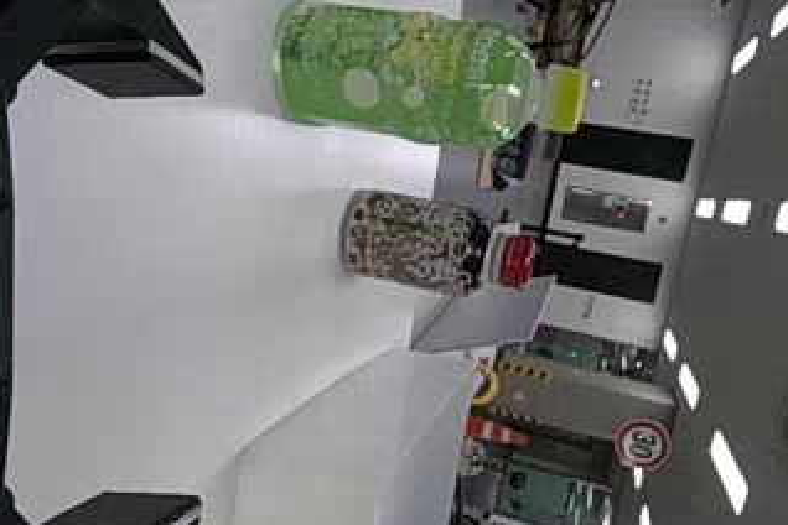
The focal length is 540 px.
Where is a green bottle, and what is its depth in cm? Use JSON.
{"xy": [422, 78], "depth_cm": 25.1}
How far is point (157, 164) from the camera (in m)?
0.210
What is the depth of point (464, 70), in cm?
24.9
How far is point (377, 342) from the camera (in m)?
0.520
